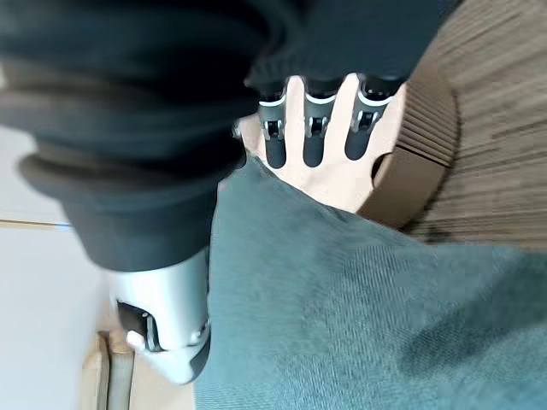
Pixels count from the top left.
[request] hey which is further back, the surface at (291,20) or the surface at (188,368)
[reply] The surface at (188,368)
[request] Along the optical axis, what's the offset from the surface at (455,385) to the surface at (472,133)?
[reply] ~20.2 inches
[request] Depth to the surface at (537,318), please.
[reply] ~4.9 inches
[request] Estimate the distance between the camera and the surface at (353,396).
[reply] ~5.8 inches
